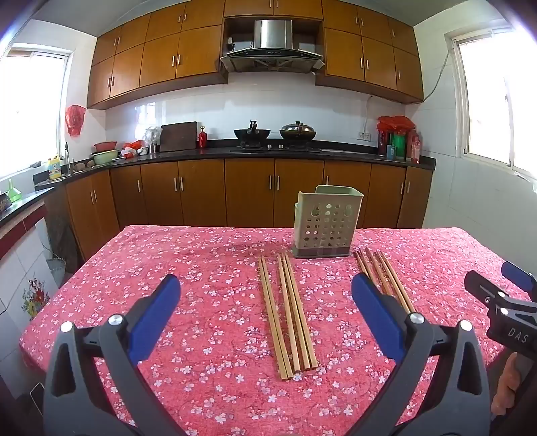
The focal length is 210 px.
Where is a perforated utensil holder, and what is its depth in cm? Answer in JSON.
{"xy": [327, 214], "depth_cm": 39.6}
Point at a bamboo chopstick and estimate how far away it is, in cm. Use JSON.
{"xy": [280, 265], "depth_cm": 39.7}
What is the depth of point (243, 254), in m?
0.442
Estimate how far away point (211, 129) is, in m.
1.953
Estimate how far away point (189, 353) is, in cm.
20.7
